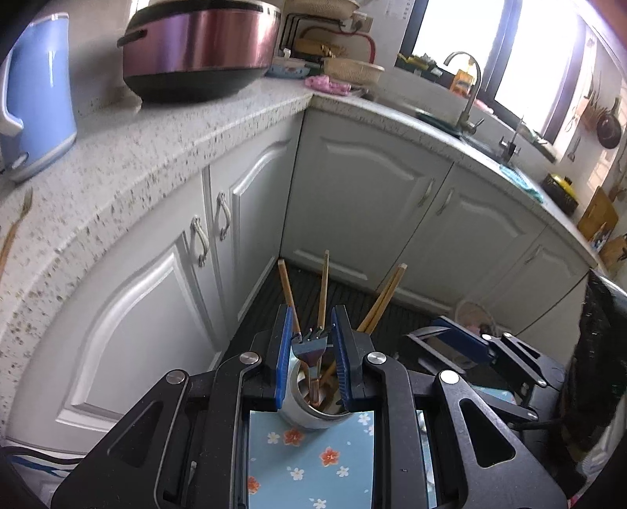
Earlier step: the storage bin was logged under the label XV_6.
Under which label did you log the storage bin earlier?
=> XV_6
What's the extra depth of point (437, 96) beyond point (213, 360)? [centimetres] Format: JSON
=> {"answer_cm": 19.7}
Depth estimate for the speckled counter near (156, 132), please. [centimetres] Format: JSON
=> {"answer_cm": 24.2}
Answer this for the image: the point near (301, 410) closer to the camera than point (287, 455)? Format: JSON
=> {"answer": true}
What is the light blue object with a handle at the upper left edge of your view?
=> A kettle or pitcher
Where along the depth axis is point (316, 129), counting from the camera? [centimetres] Format: JSON
=> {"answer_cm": 63.8}
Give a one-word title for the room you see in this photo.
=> Kitchen
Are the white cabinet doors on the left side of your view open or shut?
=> The cabinet doors on the left are shut.
